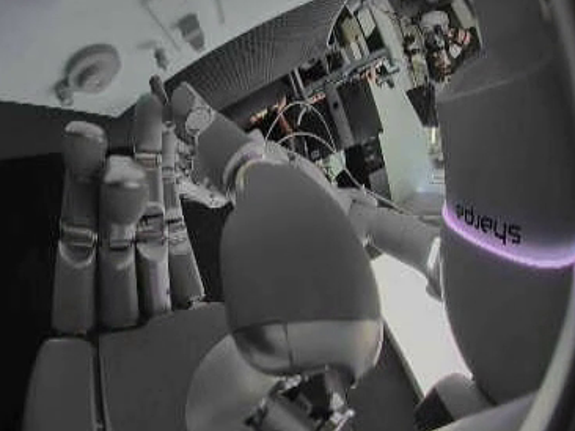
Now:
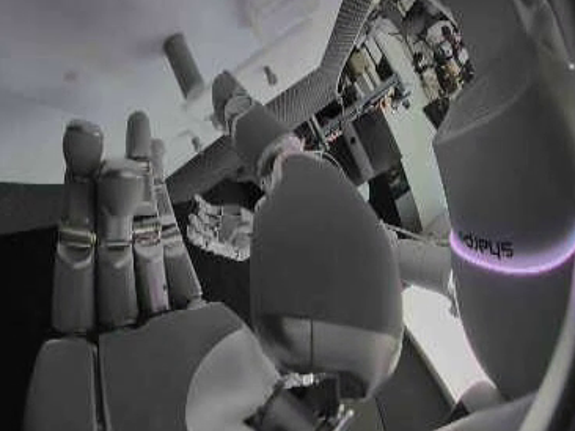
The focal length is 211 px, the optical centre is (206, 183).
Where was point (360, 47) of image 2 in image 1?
[353, 14]
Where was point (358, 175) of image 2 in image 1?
[338, 140]
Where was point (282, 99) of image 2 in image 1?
[268, 29]
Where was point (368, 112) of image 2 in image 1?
[353, 81]
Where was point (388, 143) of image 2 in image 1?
[370, 116]
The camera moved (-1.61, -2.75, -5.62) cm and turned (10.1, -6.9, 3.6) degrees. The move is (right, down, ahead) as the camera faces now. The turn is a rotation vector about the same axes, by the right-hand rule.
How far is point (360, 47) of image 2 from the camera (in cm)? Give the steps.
Same point in image 1: (353, 14)
Lens distortion: too large to triangulate
Estimated depth ≈ 108.3 cm
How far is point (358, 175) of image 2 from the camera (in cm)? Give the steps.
Same point in image 1: (338, 140)
Lens distortion: too large to triangulate
Estimated depth ≈ 119.4 cm
